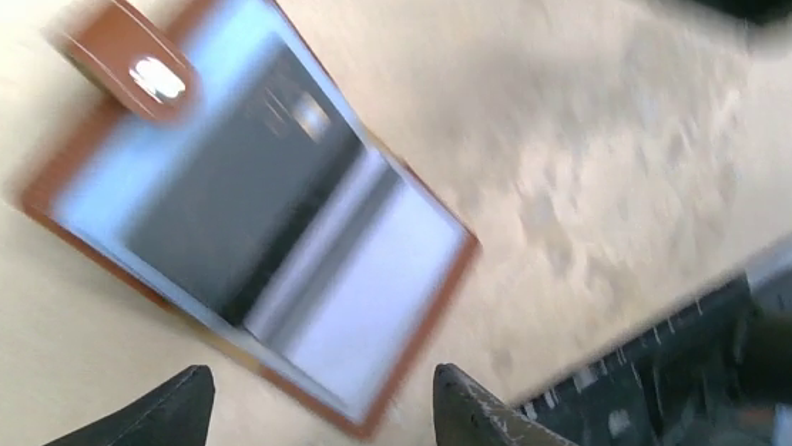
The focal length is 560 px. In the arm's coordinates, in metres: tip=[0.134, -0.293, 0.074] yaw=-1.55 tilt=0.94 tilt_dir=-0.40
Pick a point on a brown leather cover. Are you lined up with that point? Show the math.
Brown leather cover: pixel (118, 43)
Where the gripper would land if lowered vertically: (248, 352)
Offset right in the image ≈ -0.048 m
Offset up in the image ≈ 0.088 m
Image right, in the arm's axes = (cos(yaw), sin(yaw)) = (cos(-1.55), sin(-1.55)) = (0.021, -1.000)
Image up, in the arm's axes = (-sin(yaw), cos(yaw)) = (1.000, 0.021)
Move = offset right × image right + offset up × image up = -0.048 × (0.021, -1.000) + 0.088 × (1.000, 0.021) = (0.087, 0.050) m
New position = tip + move = (0.134, -0.293) + (0.087, 0.050) = (0.221, -0.243) m
Distance to move = √(0.087² + 0.050²) = 0.100 m
Lined up (within 0.02 m)? 0.100 ≥ 0.02, so no
